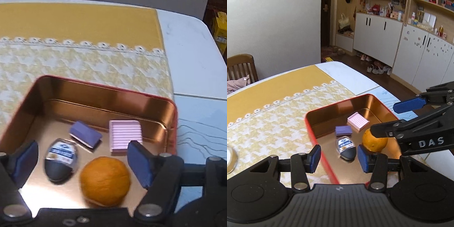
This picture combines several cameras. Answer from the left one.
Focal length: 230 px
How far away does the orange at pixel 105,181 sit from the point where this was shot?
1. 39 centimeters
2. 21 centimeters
2
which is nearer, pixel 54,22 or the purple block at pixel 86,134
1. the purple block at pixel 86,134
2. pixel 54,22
1
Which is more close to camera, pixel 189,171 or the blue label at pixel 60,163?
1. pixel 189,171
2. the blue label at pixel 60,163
1
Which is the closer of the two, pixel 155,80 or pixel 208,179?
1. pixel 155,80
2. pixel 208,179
2
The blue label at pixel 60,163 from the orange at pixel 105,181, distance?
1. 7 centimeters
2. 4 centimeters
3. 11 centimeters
1
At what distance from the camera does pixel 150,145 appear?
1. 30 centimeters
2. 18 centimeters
1
